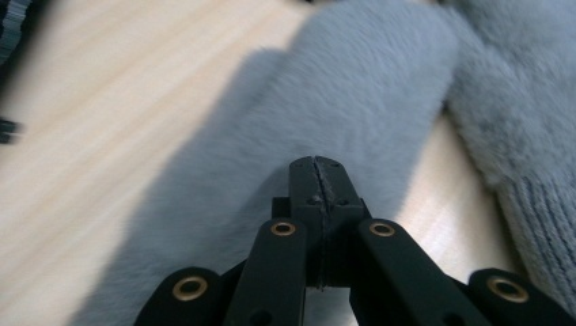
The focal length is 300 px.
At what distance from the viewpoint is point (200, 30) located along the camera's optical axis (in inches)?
6.70

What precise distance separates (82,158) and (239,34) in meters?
0.11

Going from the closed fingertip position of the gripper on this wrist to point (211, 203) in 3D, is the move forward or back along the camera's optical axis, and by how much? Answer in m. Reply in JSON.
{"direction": "forward", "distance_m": 0.022}

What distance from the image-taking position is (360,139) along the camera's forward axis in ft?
0.47

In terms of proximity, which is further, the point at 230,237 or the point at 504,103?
the point at 504,103

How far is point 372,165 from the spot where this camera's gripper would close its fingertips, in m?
0.04

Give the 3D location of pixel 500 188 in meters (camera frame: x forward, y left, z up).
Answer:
(0.141, -0.102, -0.012)

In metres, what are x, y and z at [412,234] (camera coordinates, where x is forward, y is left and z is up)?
(0.141, -0.060, -0.034)

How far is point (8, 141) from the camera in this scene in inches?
5.57

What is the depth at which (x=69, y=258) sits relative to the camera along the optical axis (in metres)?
0.13

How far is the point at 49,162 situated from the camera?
0.14m

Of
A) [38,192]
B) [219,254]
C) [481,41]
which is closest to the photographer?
[219,254]

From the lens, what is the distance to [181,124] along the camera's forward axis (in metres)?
0.15

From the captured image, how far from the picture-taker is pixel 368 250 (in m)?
0.07

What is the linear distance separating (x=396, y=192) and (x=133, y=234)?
0.404ft

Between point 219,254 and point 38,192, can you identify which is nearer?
point 219,254

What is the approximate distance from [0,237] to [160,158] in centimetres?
7.4

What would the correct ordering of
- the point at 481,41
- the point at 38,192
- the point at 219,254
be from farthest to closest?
the point at 481,41 → the point at 38,192 → the point at 219,254

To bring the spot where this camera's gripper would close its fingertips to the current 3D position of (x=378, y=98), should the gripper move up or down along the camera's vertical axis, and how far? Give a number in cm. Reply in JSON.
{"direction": "up", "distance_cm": 4.0}

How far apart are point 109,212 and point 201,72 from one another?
0.277ft

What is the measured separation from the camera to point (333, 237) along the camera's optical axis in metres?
0.08

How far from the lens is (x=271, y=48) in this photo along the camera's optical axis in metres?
0.17

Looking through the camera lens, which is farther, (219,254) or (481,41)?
(481,41)

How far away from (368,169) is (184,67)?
0.11 meters

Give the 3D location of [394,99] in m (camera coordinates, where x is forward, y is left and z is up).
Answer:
(0.151, -0.055, 0.033)

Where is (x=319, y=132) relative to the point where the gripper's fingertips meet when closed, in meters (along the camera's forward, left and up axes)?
(0.030, -0.006, 0.022)
